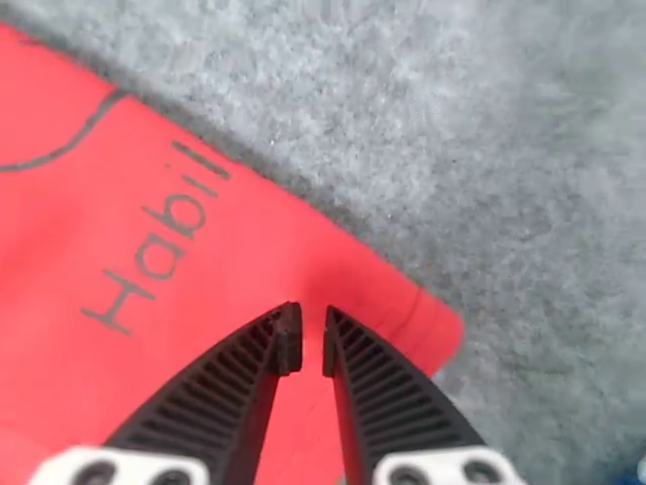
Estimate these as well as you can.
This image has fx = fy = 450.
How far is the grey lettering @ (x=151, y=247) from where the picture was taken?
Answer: 13 centimeters
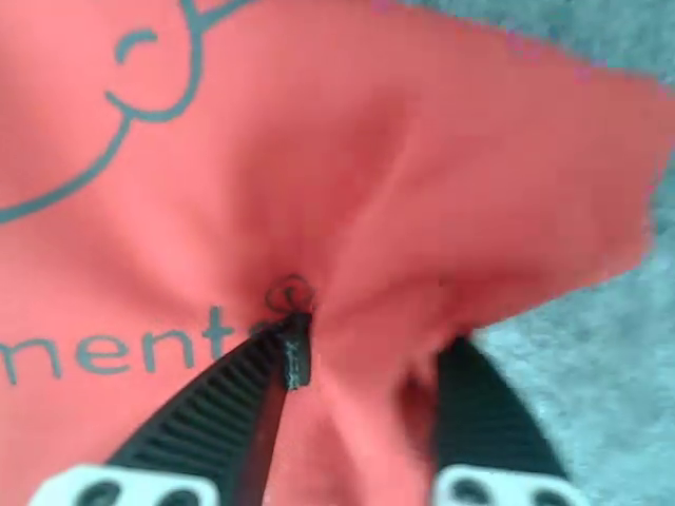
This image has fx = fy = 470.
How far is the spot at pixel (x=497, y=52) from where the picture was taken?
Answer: 9 centimeters
